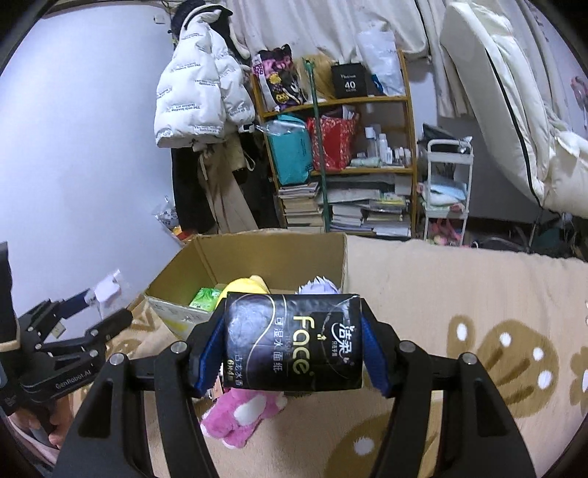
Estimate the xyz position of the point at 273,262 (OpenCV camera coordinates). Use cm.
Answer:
(-3.0, 2.7, 33.7)

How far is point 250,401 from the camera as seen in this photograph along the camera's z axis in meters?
0.18

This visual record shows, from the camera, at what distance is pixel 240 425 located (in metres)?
0.17

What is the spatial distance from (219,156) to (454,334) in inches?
43.83

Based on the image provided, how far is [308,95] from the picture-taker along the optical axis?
0.88 m

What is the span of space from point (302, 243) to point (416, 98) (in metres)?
1.12

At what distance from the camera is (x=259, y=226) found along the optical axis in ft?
4.01

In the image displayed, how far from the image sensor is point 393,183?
38.74 inches

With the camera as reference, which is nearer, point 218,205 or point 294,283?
point 294,283

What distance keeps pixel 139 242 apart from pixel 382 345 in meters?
1.28

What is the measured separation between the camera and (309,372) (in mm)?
85

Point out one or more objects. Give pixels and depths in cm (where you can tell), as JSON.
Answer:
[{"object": "black tissue pack", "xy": [292, 342], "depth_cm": 9.1}, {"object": "white trolley", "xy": [447, 191], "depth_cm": 74.4}, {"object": "leaning mattress", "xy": [515, 99]}, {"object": "beige carpet", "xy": [459, 294], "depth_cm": 28.1}, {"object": "cluttered wooden shelf", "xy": [342, 162], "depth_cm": 95.5}, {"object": "green pack", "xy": [206, 296], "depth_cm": 33.2}]

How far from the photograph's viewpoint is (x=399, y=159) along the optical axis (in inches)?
35.92

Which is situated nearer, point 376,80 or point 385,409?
point 385,409

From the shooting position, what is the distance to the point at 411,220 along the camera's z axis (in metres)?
0.98

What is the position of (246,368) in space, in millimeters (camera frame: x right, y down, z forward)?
(-20, 54, 86)

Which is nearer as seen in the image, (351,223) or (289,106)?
(289,106)

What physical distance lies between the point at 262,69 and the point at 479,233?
4.770 feet
